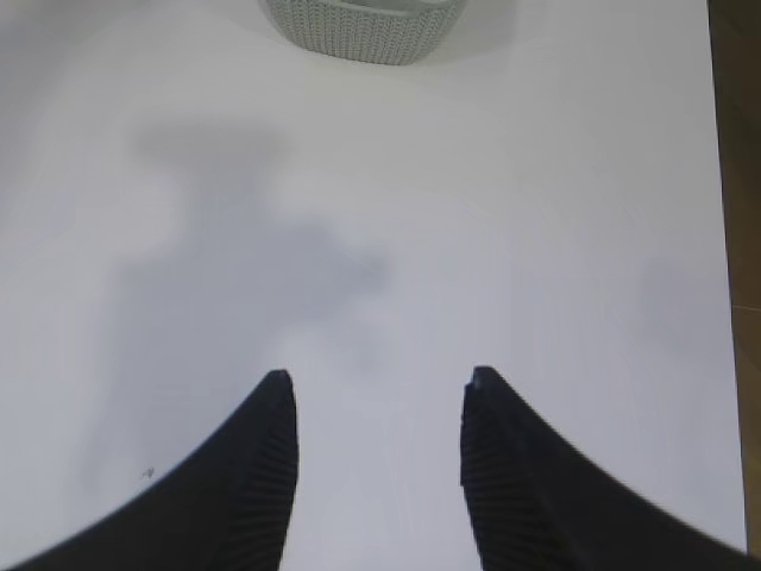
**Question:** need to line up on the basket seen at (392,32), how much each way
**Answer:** 1.7 centimeters right and 5.1 centimeters up in the gripper's frame.

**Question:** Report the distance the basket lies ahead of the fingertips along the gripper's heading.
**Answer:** It's 32.3 centimeters.

